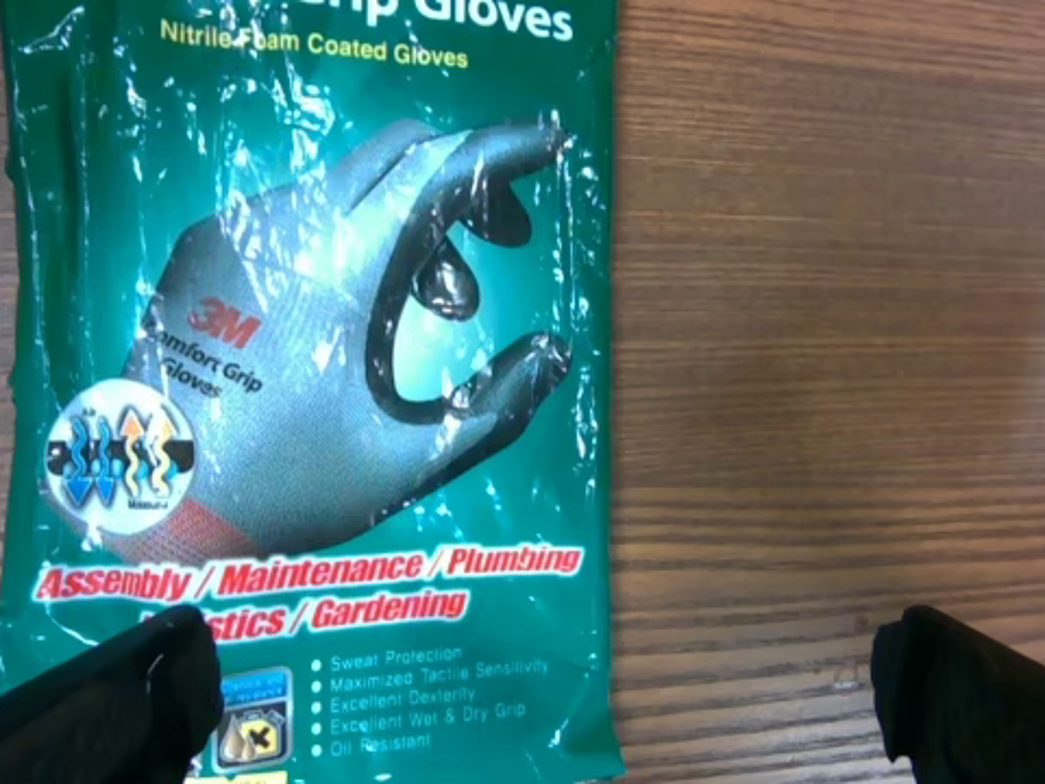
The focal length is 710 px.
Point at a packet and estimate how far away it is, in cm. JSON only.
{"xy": [310, 173], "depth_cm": 15.3}
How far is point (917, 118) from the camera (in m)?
0.210
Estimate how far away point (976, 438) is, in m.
0.216
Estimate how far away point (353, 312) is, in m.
0.157
